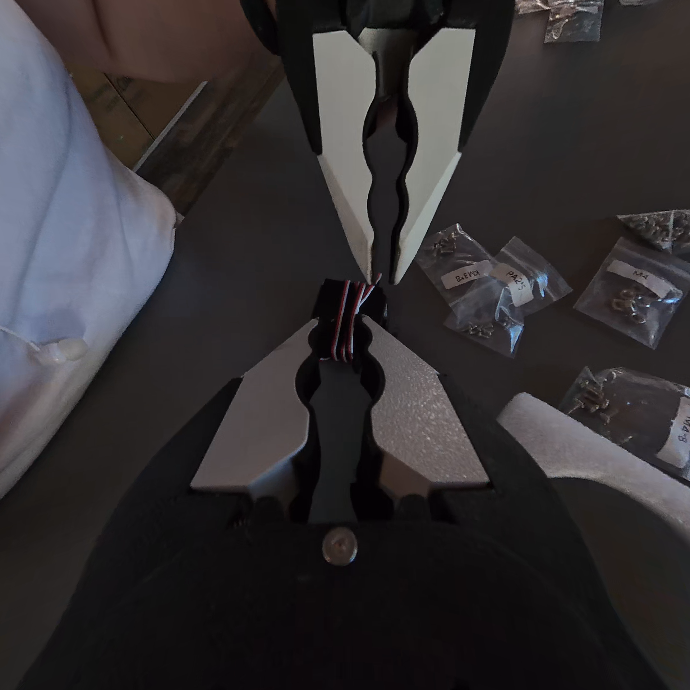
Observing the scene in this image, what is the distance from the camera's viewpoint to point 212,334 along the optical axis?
0.634 ft

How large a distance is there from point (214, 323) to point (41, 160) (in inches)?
4.63

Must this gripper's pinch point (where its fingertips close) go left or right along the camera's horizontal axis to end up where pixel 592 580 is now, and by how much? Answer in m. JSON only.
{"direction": "right", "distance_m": 0.044}

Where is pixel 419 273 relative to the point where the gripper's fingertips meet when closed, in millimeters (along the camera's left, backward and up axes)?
(-50, -33, 33)

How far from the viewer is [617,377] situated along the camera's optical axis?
0.141 meters

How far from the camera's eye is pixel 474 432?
76mm

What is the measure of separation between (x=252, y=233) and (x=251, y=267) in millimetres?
33

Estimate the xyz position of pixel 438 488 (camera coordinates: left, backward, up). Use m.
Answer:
(-0.021, -0.063, -0.031)

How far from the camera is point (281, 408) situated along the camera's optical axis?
0.273 ft

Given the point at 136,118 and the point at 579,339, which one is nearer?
the point at 579,339

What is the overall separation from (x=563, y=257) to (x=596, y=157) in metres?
0.090

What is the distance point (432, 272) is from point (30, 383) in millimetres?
241

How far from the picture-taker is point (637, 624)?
113mm

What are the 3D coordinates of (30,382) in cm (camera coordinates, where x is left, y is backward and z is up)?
(17.4, -16.0, -2.1)

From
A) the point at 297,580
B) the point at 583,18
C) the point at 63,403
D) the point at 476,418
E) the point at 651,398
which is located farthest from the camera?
the point at 583,18

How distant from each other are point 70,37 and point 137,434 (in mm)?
307

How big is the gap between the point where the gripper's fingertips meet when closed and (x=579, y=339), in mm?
128

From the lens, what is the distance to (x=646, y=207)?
179 millimetres

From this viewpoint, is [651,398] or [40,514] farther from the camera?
[40,514]

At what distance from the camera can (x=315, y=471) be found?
0.150 m

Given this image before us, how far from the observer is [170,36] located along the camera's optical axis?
216 millimetres

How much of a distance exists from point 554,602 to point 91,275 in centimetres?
24.5

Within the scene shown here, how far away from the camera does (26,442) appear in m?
0.166

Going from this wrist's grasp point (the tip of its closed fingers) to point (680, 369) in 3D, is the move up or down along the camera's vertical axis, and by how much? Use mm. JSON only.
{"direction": "down", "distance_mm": 25}

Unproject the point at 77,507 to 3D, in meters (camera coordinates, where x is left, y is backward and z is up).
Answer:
(0.151, -0.163, -0.091)

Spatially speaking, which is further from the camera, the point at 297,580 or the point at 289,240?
the point at 289,240

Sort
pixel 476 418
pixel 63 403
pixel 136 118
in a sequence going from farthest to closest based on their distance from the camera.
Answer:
pixel 136 118, pixel 63 403, pixel 476 418
